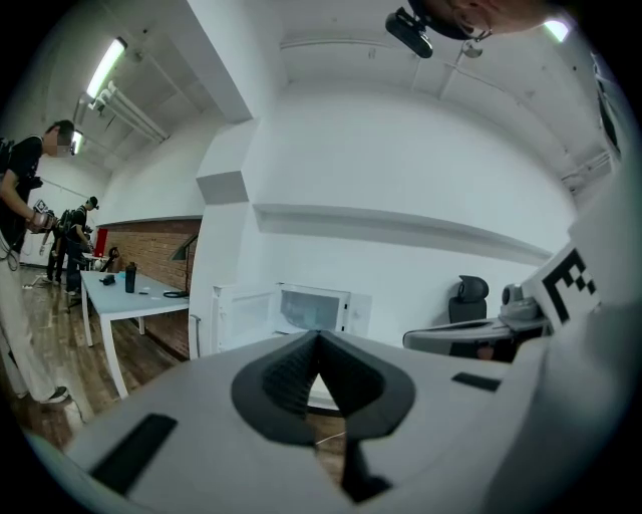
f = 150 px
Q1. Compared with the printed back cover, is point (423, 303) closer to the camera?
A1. I can't tell, because I don't see any printed back cover.

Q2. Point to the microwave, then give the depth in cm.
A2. (314, 305), 70.9 cm

